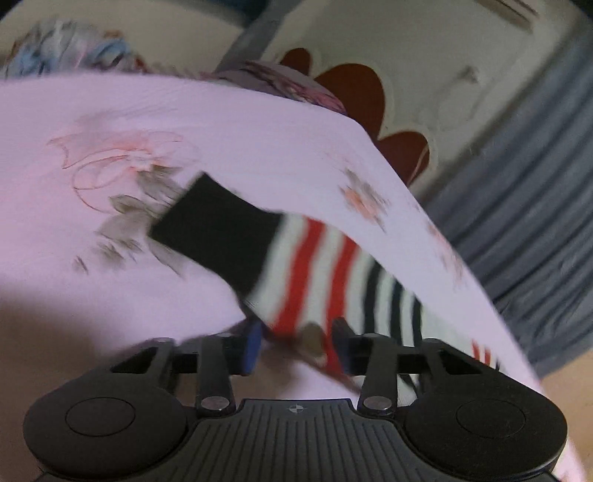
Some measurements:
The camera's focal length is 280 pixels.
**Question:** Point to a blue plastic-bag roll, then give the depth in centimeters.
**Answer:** Not in this picture.

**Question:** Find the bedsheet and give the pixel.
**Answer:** [111, 267]

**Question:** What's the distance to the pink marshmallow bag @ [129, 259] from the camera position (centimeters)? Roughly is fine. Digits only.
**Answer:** Not in the image.

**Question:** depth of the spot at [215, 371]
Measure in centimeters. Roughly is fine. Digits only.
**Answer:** 8

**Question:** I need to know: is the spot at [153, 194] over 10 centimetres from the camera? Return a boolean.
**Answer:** True

